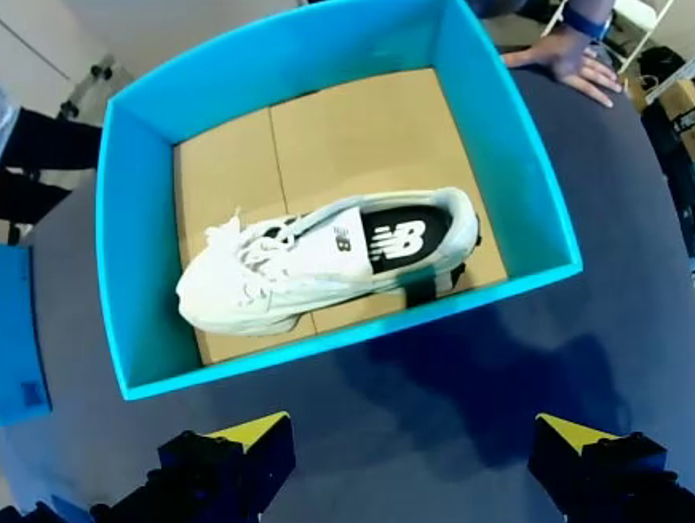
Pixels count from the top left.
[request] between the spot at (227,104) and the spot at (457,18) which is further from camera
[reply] spot at (227,104)
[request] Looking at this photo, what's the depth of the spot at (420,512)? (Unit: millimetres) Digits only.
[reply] 303
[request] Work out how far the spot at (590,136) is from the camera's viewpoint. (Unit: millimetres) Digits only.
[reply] 346
